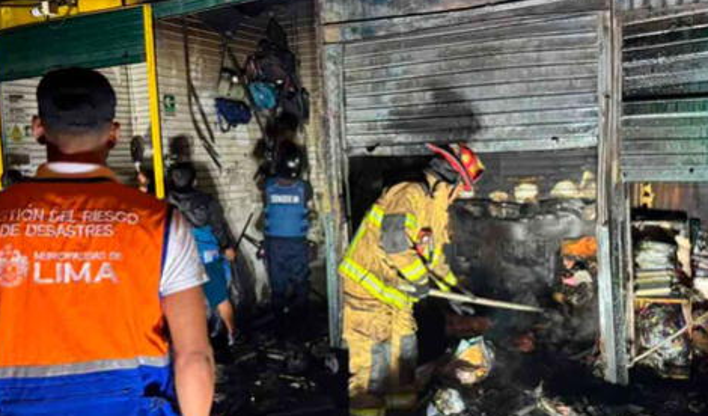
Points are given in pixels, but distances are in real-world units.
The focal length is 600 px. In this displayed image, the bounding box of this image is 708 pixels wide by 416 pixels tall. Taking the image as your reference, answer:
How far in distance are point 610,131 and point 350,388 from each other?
10.5 feet

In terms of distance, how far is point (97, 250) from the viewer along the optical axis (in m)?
1.95

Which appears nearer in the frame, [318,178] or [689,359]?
[689,359]

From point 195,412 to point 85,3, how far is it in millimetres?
7126

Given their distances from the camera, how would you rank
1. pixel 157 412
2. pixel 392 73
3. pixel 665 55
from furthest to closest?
pixel 392 73
pixel 665 55
pixel 157 412

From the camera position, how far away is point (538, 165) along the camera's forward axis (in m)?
7.86

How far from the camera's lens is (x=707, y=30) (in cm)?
474

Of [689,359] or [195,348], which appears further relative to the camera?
[689,359]

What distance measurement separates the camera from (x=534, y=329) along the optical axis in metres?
6.81

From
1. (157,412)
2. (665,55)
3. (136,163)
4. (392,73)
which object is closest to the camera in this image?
(157,412)

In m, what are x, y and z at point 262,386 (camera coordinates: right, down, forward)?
(-0.92, 1.80, 6.00)

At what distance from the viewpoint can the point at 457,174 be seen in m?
5.09

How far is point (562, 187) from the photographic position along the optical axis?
25.2ft

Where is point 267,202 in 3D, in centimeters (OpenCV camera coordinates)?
(-120, -7, 839)

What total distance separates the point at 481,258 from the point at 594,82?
3435 mm

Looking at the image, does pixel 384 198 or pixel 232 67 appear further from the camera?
pixel 232 67

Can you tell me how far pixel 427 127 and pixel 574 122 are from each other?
1388mm

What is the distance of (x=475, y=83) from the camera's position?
565 cm

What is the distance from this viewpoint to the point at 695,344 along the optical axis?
231 inches

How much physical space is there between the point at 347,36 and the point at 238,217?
3886mm

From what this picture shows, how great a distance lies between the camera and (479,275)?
317 inches

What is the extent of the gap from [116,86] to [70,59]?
89 centimetres

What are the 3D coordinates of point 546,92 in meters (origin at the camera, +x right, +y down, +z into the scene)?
(1.72, -1.03, 5.38)
